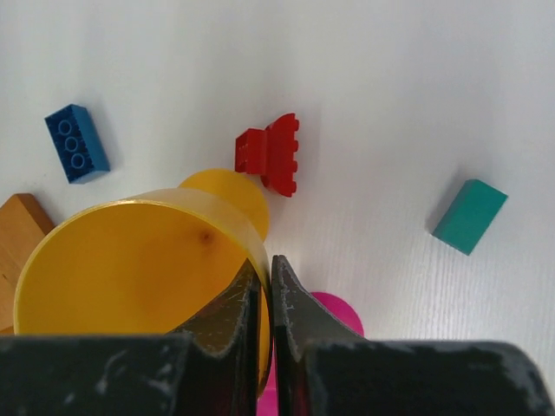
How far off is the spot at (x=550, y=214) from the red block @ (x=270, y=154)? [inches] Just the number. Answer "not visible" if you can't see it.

8.4

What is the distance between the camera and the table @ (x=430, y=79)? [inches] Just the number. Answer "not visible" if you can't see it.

11.3

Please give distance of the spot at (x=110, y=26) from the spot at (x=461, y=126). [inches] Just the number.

12.4

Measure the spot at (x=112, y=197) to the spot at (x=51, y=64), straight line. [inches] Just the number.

5.5

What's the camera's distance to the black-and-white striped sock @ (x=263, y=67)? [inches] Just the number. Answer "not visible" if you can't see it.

not visible

